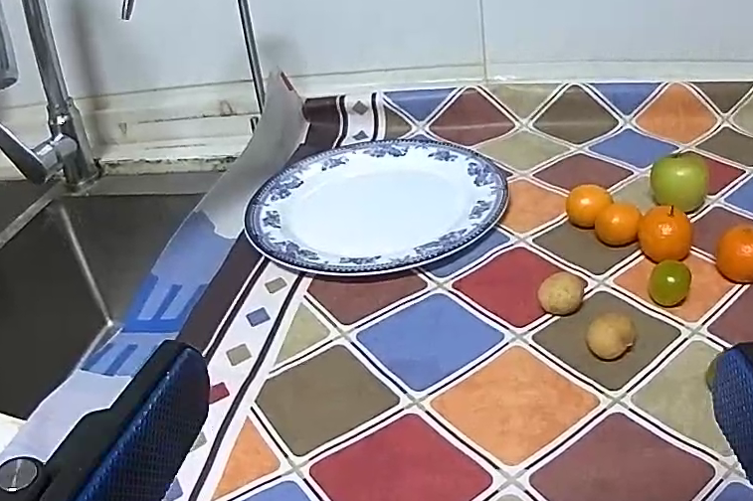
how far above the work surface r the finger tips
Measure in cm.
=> 16.4cm
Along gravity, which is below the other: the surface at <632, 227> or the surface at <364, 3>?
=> The surface at <632, 227>
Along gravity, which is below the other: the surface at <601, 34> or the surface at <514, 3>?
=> The surface at <601, 34>
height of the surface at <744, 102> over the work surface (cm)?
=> 2.7cm
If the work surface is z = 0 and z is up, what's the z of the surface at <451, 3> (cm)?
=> 13.3cm
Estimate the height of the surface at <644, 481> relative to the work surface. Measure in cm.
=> 0.0cm
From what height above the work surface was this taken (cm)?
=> 25.3cm
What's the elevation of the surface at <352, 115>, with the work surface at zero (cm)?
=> 2.5cm
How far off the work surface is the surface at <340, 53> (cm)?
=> 8.6cm
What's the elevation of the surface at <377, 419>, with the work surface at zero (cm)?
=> 0.0cm
